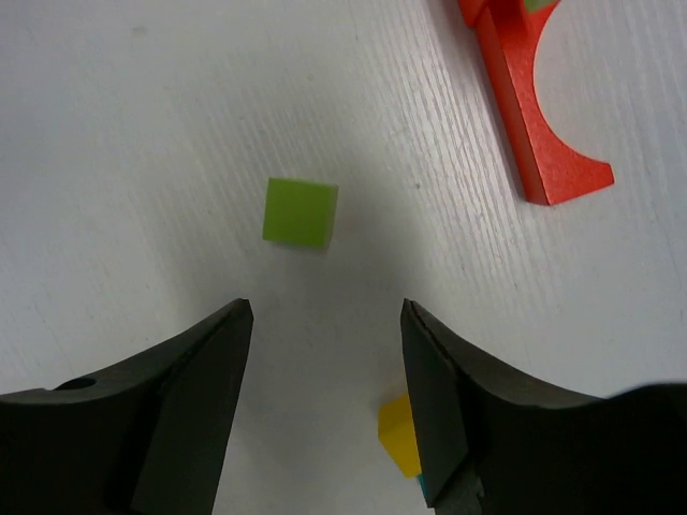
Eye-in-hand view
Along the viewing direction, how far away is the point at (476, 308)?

7.5 inches

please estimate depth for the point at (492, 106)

6.8 inches

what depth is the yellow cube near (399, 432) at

7.2 inches

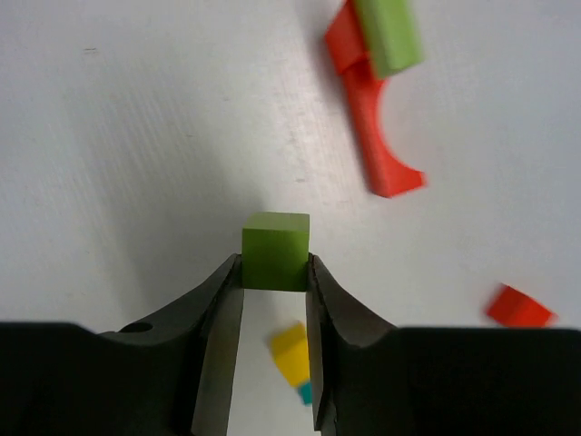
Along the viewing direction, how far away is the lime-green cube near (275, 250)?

5.2 inches

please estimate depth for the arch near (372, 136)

7.7 inches

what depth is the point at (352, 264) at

9.2 inches

